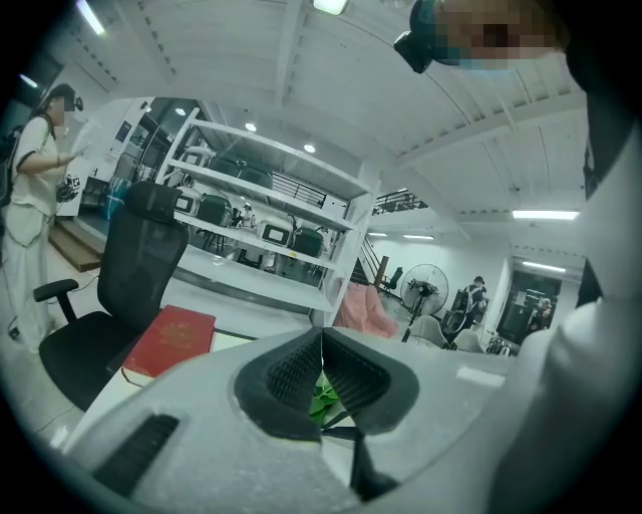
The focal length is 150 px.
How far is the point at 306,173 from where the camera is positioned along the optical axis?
1532mm

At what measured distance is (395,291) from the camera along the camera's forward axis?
5.14m

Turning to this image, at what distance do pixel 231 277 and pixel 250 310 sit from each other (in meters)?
0.61

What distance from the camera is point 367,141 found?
75.18 inches

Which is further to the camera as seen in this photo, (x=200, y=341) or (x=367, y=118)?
(x=367, y=118)

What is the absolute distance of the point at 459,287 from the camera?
3278 mm

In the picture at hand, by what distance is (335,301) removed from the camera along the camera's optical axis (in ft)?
4.93

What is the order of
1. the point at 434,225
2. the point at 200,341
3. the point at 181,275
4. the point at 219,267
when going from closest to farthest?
the point at 200,341
the point at 219,267
the point at 181,275
the point at 434,225

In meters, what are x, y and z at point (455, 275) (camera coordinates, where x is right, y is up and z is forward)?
(3.827, -0.640, 3.468)

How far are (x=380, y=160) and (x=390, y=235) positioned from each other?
15.528 ft

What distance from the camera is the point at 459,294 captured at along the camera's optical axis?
313.6 cm

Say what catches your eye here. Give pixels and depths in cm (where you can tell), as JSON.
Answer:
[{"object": "black office chair", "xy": [120, 300]}, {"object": "white table", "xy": [232, 341], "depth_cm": 40.1}, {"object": "red book", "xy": [168, 341]}]

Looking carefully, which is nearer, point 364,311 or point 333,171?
point 333,171

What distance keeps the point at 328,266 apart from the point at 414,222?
4.00 metres

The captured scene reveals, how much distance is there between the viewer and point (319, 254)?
1508 mm

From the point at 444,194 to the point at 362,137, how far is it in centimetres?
197.9

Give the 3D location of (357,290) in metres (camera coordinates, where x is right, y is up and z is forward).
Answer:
(0.487, -0.508, 1.989)

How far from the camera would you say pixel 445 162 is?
5.456ft
